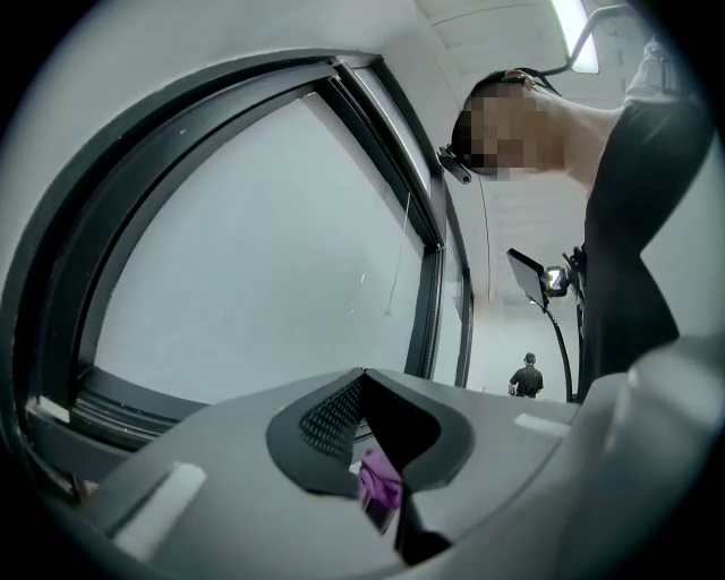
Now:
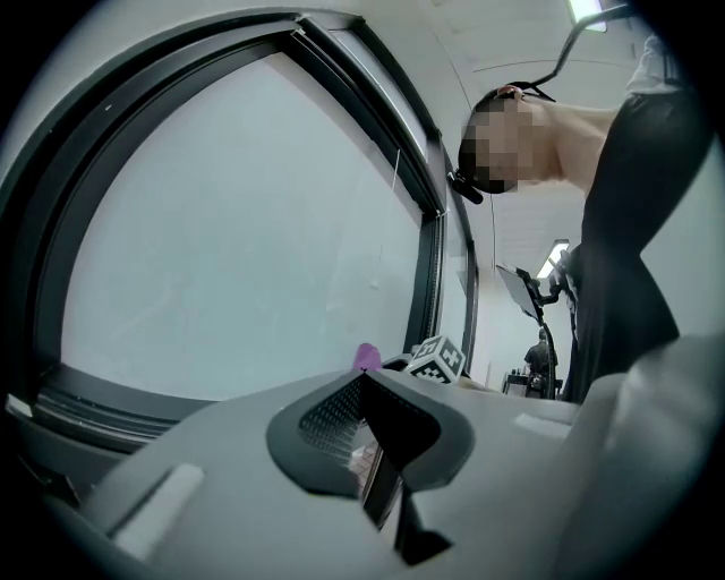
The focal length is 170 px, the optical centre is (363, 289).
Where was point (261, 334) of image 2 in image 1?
[294, 350]
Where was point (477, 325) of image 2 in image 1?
[472, 350]
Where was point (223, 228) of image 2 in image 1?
[271, 257]
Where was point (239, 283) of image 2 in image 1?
[281, 305]
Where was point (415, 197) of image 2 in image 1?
[419, 232]
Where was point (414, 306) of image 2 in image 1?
[414, 330]
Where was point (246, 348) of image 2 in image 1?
[281, 361]
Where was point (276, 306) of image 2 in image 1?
[308, 326]
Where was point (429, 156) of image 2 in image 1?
[432, 192]
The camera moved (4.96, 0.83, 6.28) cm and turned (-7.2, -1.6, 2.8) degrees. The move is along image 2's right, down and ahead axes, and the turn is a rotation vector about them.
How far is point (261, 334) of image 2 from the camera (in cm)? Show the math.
In image 1: (294, 350)
Lens distortion: too large to triangulate
Depth by eye ≈ 24.5 cm
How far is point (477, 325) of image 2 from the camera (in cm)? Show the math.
In image 1: (472, 350)
Lens distortion: too large to triangulate
Depth by eye ≈ 243.9 cm
